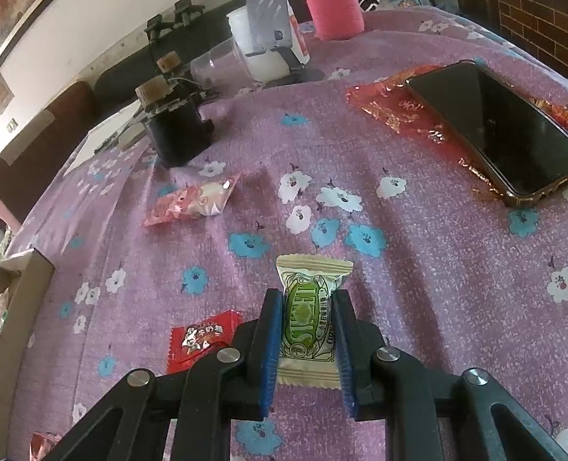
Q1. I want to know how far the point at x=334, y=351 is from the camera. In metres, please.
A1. Close to 0.107 m.

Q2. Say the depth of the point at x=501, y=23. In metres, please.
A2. Maybe 0.691 m.

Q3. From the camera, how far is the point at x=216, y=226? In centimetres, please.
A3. The camera is 20.4 cm from the point at x=216, y=226.

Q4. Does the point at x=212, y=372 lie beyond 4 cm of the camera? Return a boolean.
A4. True

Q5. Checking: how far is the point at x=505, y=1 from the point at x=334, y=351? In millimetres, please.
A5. The distance is about 1225 mm.

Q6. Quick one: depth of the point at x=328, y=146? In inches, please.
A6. The depth is 8.1 in.

